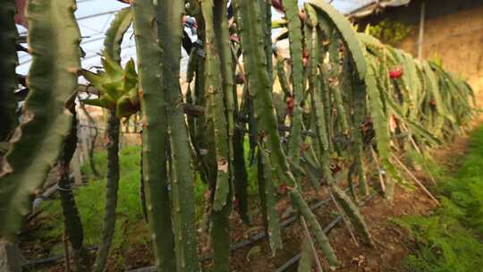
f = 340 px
Q: How far does the camera sit from the green cactus stem at x=268, y=201?
a. 86.5 inches
b. 46.7 inches
A: b
Q: What is the true 3D distance from the surface at x=53, y=152 to the green cactus stem at x=268, y=201?
a. 12.0 inches
b. 27.1 inches
c. 18.1 inches
A: b
Q: From where this photo was taken, how far away is the surface at x=116, y=35?
a. 70.7 inches
b. 47.1 inches
A: b
Q: The surface at x=53, y=152 is it farther from camera than the surface at x=167, y=108?
a. No
b. Yes
A: a
